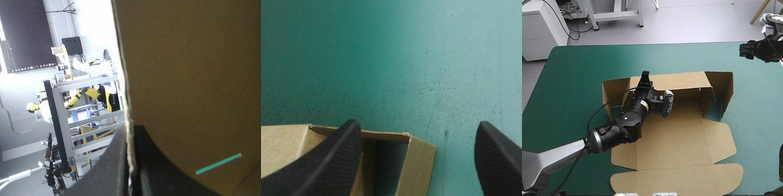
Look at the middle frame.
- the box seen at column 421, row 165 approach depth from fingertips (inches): 6.1
